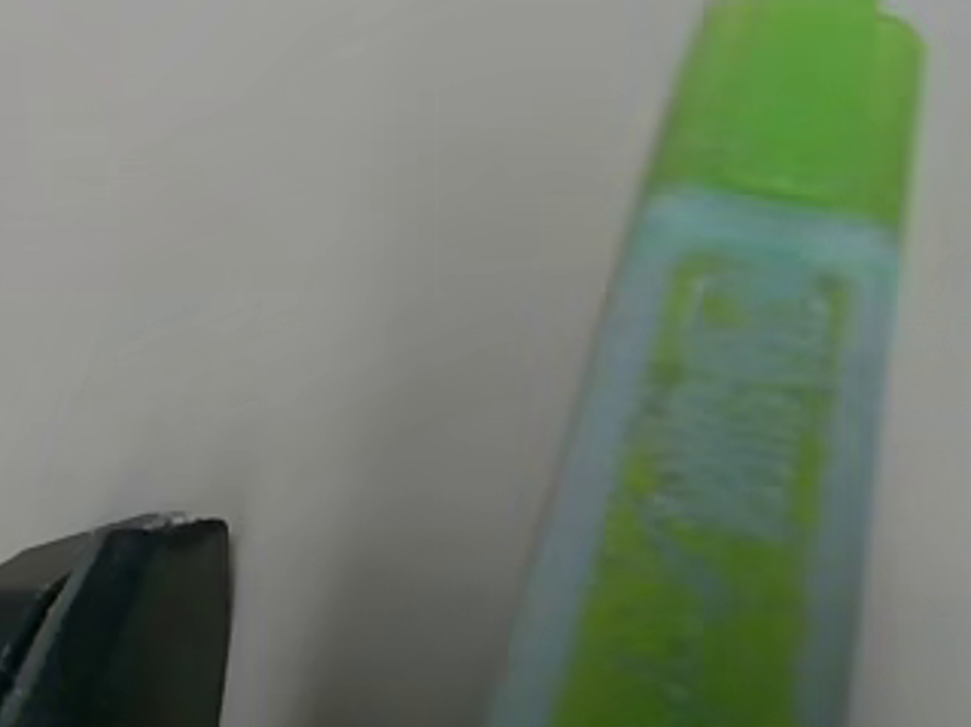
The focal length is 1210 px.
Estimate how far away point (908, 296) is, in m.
0.12
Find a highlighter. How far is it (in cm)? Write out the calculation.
Location: (707, 561)
Edges: (537, 545), (860, 591)
Apparent span = sqrt((860 - 537)^2 + (591 - 545)^2) = 326 px
Physical span: about 2.4 cm
Depth = focal length * physical span / apparent span = 1210 * 2.4 / 326 = 8.9 cm
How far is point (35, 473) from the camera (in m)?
0.11
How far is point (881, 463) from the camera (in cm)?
11.1
